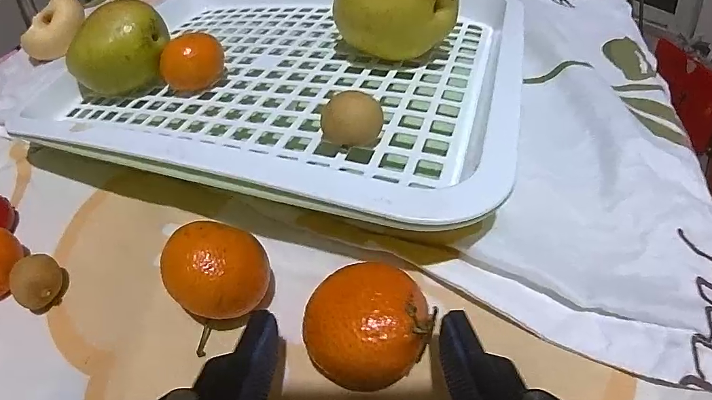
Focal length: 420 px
**Question:** Cutting a taut straight cable from the camera to each object, which object, the small brown round fruit near (34, 276) or the large green fruit near (113, 55), gets the shorter cable?
**Answer:** the small brown round fruit

**Question:** When the wrist drifts right in the image from above the orange near (366, 318), is it going toward or away from the large green fruit near (113, 55)?
**Answer:** away from

**Question:** Flicking between left and right images of a stereo camera here, which would appear to jump less: the orange near (366, 318) or the large green fruit near (113, 55)?
**Answer:** the large green fruit

**Question:** Assuming the lens faces north, is the large green fruit near (113, 55) west or east of the orange near (366, 318)?
**Answer:** west

